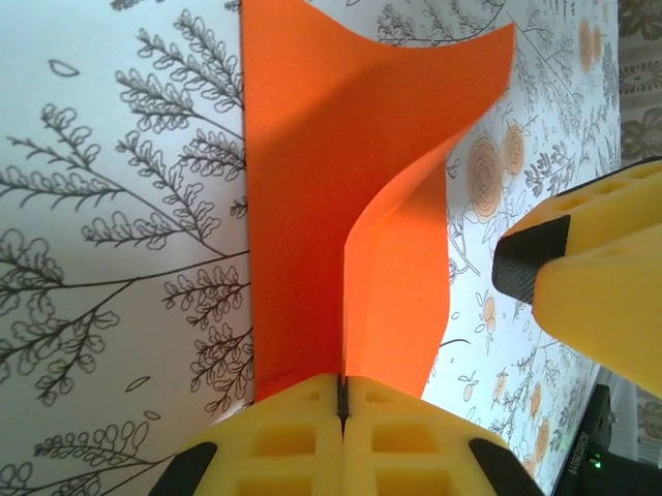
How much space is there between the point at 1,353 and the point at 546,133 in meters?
0.287

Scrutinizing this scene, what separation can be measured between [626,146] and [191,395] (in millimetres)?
566

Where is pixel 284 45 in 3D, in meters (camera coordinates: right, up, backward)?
(-0.013, 0.052, -0.103)

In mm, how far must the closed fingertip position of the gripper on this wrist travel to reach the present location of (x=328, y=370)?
18

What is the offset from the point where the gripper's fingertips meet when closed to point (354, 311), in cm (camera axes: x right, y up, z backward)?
(0.4, 1.5, -3.0)

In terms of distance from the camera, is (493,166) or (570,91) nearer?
(493,166)

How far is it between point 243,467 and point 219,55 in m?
0.084

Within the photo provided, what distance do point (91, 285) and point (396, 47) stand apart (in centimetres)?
11.4

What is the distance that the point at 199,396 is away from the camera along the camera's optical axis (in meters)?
0.091

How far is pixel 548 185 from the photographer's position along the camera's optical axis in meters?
0.264

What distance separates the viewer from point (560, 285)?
0.084m

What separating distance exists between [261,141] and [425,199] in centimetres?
7.6

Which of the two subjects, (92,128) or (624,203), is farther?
(624,203)

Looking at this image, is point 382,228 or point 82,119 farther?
point 382,228

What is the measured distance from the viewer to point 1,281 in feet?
0.213

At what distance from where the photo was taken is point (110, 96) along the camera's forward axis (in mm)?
75

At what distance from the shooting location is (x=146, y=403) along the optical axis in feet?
0.271

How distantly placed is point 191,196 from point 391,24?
9.6 cm

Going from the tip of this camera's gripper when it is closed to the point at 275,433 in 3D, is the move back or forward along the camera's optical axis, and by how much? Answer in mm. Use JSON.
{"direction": "back", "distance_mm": 22}

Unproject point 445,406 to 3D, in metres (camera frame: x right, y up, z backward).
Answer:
(0.048, -0.069, -0.175)

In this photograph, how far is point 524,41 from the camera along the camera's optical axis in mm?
224

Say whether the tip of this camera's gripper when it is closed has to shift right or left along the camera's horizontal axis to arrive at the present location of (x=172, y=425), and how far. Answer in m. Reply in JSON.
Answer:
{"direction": "left", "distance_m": 0.037}

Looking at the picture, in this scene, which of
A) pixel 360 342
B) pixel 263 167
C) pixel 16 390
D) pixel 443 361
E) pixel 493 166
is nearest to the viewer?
pixel 16 390

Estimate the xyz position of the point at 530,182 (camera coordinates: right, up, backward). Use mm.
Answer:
(116, 39, -238)

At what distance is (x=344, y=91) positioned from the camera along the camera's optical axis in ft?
0.385

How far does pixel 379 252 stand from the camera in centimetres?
13.4

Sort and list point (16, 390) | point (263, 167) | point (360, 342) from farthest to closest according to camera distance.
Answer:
point (360, 342)
point (263, 167)
point (16, 390)
